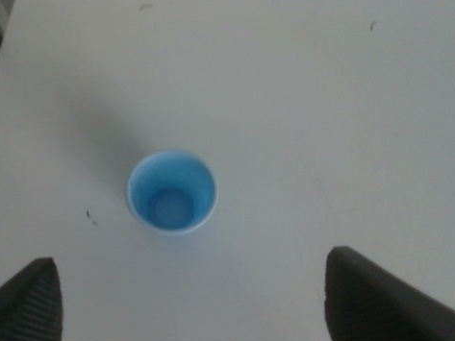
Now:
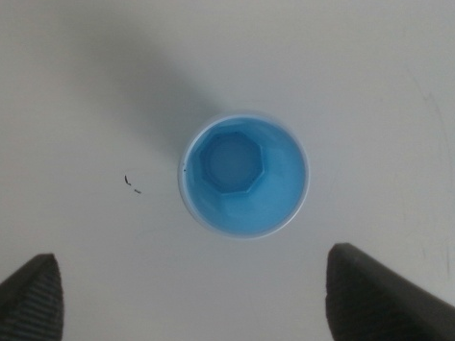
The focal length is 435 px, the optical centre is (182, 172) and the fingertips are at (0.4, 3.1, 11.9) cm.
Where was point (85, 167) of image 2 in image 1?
[57, 201]
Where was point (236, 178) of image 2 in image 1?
[173, 221]
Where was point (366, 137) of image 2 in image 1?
[272, 202]
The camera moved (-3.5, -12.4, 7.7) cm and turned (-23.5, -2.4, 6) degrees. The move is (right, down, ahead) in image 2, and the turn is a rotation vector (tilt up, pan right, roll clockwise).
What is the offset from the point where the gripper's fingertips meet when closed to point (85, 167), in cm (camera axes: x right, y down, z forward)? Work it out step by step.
Same point in image 1: (57, 201)
Lens distortion: small
Corrected for the turn = (57, 201) rotated by (23.5, 2.4, -6) degrees = (65, 30)
Parallax in y = 30 − 167 = -137 px
Pixels from centre = 30 − 172 = -142 px
Depth = (focal length × move down − pixels from centre × move ahead) / parallax = (435 × (-12.4) − (-142) × 7.7) / (-137) = (-5394 − (-1093.4)) / (-137) = -4300.6 / (-137) = 31.4 cm
Right of the camera = (x − centre x) × depth / focal length = (85 − 182) × 31.4 / 435 = -7.0 cm
Down from the camera = (y − centre y) × depth / focal length = (167 − 172) × 31.4 / 435 = -0.4 cm
From the fingertips = (right, down, depth) − fingertips = (-7.0, -0.4, 31.4) − (0.4, 3.1, 11.9) = (-7.4, -3.5, 19.5) cm
Between the fingers? no
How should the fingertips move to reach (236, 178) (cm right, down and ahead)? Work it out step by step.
Same point in image 1: (173, 221)
Lens distortion: small
Corrected for the turn = (173, 221) rotated by (23.5, 2.4, -6) degrees = (187, 38)
Parallax in y = 38 − 178 = -140 px
Pixels from centre = 38 − 172 = -134 px
Depth = (focal length × move down − pixels from centre × move ahead) / parallax = (435 × (-12.4) − (-134) × 7.7) / (-140) = (-5394 − (-1031.8)) / (-140) = -4362.2 / (-140) = 31.2 cm
Right of the camera = (x − centre x) × depth / focal length = (236 − 182) × 31.2 / 435 = 3.9 cm
Down from the camera = (y − centre y) × depth / focal length = (178 − 172) × 31.2 / 435 = 0.4 cm
From the fingertips = (right, down, depth) − fingertips = (3.9, 0.4, 31.2) − (0.4, 3.1, 11.9) = (3.5, -2.7, 19.3) cm
Between the fingers? no
